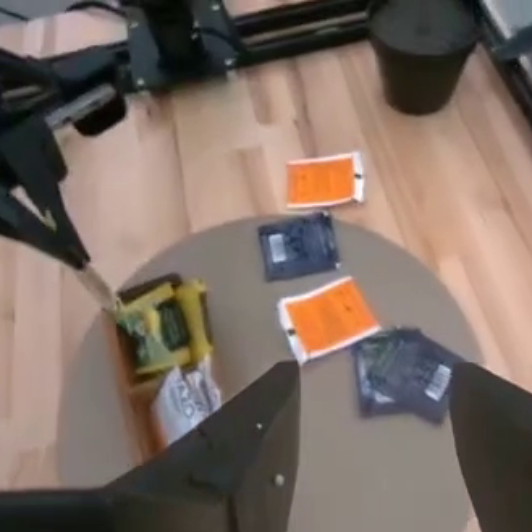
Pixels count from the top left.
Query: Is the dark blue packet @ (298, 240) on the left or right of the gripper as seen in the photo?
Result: Left
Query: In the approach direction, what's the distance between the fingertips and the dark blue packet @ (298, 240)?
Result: About 415 mm
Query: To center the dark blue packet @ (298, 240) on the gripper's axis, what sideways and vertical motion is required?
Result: Left: 45 mm and down: 78 mm
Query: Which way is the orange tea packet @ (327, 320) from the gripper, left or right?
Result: Left
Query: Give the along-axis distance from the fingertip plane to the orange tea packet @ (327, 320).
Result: About 348 mm
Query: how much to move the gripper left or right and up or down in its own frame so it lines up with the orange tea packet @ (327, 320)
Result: Left: 15 mm and down: 137 mm
